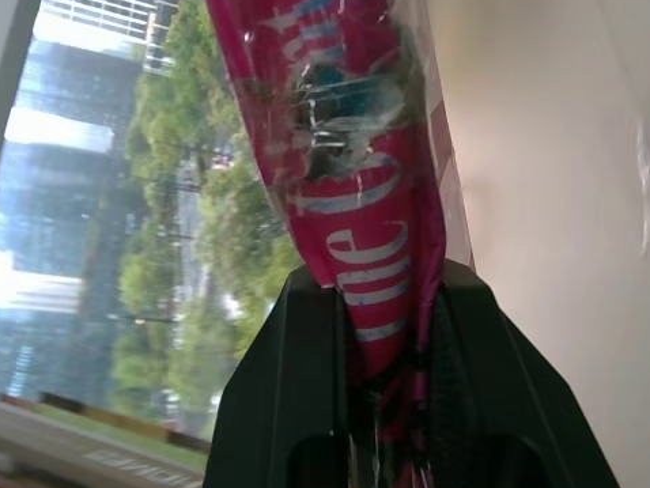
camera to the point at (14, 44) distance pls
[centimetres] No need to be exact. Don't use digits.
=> Eighty-one centimetres
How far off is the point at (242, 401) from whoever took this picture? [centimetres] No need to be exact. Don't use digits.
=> Six centimetres
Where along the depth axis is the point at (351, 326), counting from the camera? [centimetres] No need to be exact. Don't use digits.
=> Seven centimetres
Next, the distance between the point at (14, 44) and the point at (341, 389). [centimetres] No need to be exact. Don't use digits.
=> Ninety-five centimetres
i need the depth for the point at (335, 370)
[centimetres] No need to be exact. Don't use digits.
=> Six centimetres
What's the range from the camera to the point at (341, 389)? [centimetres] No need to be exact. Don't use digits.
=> Six centimetres
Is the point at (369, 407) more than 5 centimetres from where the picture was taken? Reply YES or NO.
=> YES
